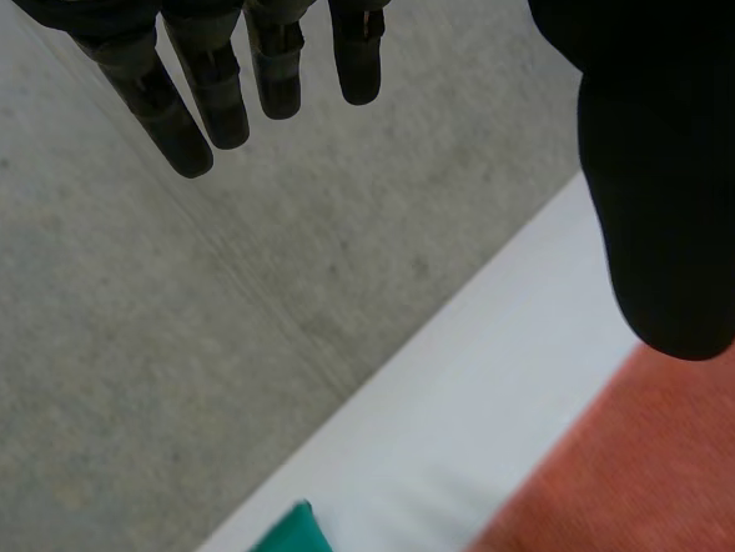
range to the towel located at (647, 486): 23 cm
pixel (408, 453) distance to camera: 42 cm
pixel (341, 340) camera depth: 68 cm
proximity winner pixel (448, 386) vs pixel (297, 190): pixel (448, 386)
